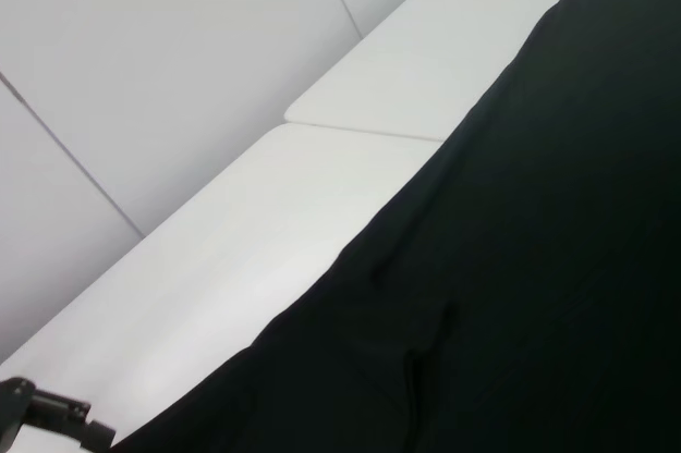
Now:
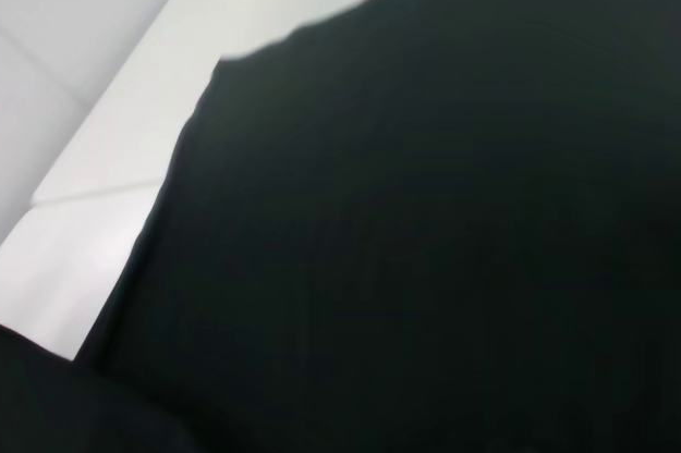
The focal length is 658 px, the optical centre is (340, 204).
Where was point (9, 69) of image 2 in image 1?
out of view
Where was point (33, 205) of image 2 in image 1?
[286, 120]
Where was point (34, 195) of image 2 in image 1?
[289, 109]
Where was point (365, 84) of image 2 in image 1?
out of view
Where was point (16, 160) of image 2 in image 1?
[280, 68]
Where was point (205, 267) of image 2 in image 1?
[517, 275]
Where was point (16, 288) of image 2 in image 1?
[258, 206]
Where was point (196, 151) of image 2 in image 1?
[507, 120]
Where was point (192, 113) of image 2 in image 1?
[502, 72]
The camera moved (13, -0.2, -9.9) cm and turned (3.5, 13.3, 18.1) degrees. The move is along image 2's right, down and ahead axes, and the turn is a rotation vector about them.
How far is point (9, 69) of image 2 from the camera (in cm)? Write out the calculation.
Same point in image 1: out of view, so can't triangulate
Depth by eye ≈ 88.4 cm
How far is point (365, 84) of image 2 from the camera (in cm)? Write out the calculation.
Same point in image 1: out of view, so can't triangulate
Depth by eye ≈ 54.3 cm
